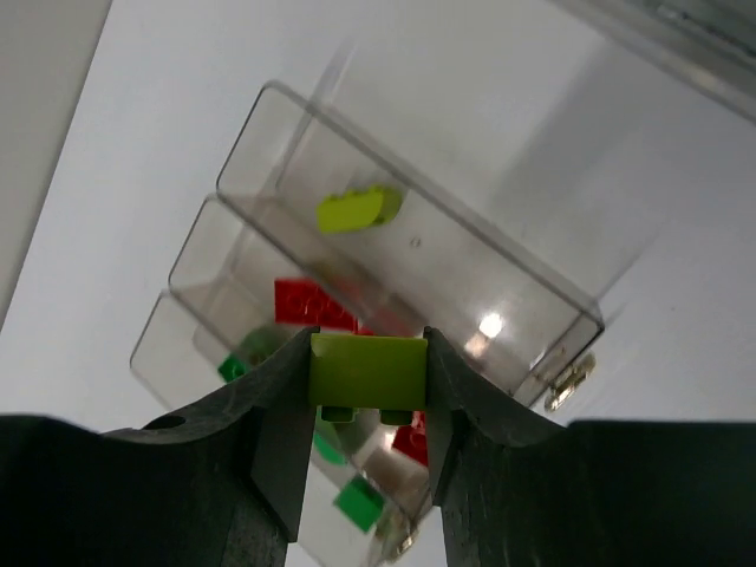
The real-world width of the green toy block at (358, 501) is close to 3cm.
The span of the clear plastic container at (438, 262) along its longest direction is 24cm.
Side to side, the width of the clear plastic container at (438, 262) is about 10cm.
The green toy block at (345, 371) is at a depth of 13cm.
